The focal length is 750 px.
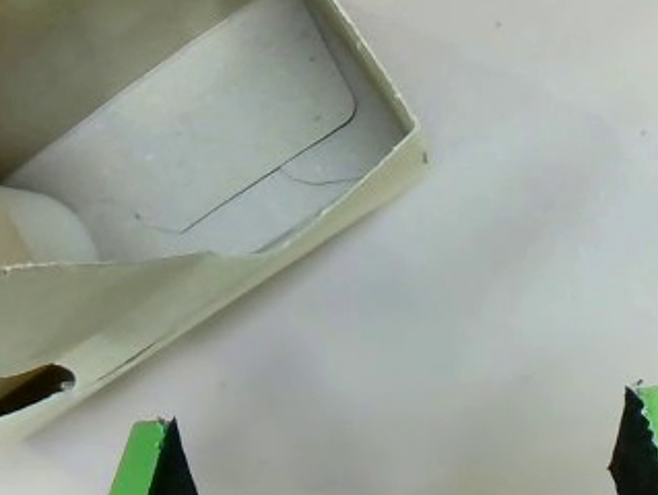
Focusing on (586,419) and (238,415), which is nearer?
(586,419)

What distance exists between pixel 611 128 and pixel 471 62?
51mm

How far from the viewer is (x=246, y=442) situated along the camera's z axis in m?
0.246

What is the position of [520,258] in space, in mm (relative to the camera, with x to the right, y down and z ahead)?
(61, 4, 233)

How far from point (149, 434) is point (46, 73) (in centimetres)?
13.9

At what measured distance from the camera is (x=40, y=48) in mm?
203

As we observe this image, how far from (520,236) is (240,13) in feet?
0.404

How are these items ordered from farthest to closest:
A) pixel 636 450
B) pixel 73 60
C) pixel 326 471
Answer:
1. pixel 326 471
2. pixel 73 60
3. pixel 636 450

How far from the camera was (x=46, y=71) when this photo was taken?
21.6 centimetres

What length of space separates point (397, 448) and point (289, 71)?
13.1 centimetres

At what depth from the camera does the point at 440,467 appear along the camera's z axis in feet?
0.767

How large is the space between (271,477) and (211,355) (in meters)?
0.046

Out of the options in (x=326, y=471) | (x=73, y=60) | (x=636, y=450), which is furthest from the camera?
(x=326, y=471)

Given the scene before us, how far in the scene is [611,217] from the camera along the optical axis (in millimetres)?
228

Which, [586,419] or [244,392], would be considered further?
[244,392]

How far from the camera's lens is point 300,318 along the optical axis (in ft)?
0.803

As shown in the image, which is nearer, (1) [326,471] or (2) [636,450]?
(2) [636,450]

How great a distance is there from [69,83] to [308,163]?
0.084 meters

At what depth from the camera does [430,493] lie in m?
0.234

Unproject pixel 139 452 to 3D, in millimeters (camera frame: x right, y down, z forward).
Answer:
(-32, 34, 120)

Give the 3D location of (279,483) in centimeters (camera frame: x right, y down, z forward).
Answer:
(-1.7, 7.9, 24.3)

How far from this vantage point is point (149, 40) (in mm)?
236

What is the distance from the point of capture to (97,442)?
0.256 m
